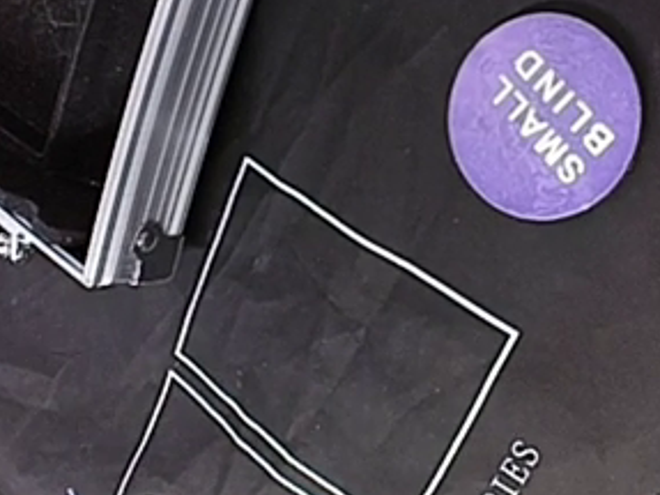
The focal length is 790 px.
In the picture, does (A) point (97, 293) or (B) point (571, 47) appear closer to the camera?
(B) point (571, 47)

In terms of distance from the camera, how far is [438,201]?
189 millimetres

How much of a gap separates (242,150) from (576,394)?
4.57 inches

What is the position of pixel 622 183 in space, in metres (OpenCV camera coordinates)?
(0.063, -0.013, 0.162)

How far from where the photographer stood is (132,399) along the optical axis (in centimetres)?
26.6

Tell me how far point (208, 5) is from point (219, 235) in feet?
0.23

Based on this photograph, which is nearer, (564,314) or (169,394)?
(564,314)

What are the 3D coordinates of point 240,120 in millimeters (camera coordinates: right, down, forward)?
(-26, -36, 226)

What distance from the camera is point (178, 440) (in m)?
0.25

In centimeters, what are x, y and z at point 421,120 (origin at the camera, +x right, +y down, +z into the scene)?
(2.3, -3.1, 19.0)

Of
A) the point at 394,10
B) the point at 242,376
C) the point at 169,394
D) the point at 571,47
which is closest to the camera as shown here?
the point at 571,47

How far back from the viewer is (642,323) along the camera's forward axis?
162 mm

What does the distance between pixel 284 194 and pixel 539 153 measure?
77 mm

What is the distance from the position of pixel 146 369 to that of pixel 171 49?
114 millimetres

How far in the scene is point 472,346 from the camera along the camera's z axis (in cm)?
18.8

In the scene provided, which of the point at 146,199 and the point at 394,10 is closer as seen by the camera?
the point at 394,10

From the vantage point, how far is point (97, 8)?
0.23 m

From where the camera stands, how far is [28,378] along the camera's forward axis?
0.30 metres

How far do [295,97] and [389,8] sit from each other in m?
0.04

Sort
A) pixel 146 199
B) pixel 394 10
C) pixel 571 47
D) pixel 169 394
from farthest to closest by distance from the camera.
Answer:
pixel 169 394, pixel 146 199, pixel 394 10, pixel 571 47

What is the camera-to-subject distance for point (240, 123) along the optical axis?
226 millimetres

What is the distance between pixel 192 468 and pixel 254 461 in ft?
0.10

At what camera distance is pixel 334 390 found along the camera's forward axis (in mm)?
213
